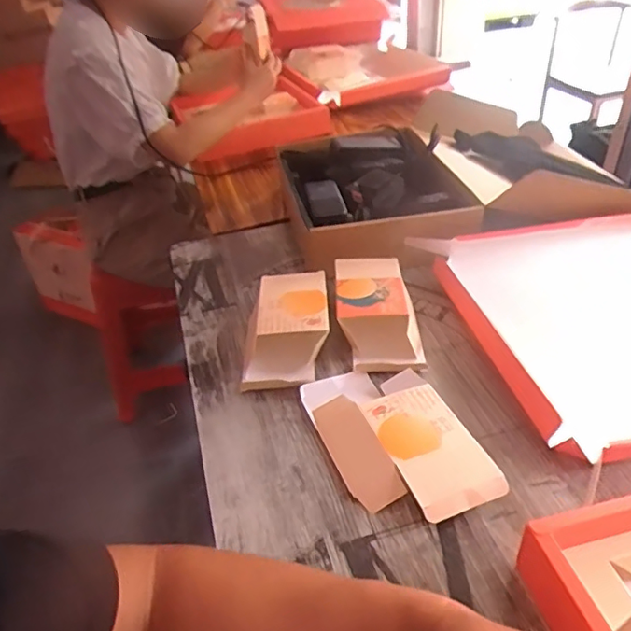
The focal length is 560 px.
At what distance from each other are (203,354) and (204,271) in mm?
204

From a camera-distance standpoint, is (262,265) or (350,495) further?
(262,265)

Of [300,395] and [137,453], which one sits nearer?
[300,395]

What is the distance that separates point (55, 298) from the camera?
1.959m

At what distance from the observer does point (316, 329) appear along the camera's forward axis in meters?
0.646

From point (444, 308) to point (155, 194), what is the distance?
0.791m

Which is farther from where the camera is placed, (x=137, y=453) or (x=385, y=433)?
(x=137, y=453)

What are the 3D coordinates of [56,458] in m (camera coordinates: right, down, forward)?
(-0.768, 0.425, 1.650)

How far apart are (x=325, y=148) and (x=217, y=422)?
0.604 meters

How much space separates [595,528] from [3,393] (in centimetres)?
180.7

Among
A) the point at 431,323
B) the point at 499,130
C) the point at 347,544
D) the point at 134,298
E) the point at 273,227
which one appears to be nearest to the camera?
the point at 347,544

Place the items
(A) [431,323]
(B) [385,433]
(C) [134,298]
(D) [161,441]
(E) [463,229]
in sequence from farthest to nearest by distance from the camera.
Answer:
(D) [161,441]
(C) [134,298]
(E) [463,229]
(A) [431,323]
(B) [385,433]

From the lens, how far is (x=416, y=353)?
2.142ft

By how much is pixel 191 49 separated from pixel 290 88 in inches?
40.96

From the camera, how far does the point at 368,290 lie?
2.304 ft

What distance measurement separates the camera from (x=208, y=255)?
2.993 ft

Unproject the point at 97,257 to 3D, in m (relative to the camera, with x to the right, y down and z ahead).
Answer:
(-0.553, -0.148, 1.412)

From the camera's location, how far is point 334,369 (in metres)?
0.674

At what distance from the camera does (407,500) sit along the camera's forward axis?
1.654 feet

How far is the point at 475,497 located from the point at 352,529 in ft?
0.370

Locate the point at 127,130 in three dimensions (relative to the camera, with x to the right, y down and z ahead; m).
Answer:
(-0.380, -0.374, 1.125)

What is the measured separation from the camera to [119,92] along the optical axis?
111.8 cm

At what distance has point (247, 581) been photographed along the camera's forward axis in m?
0.390
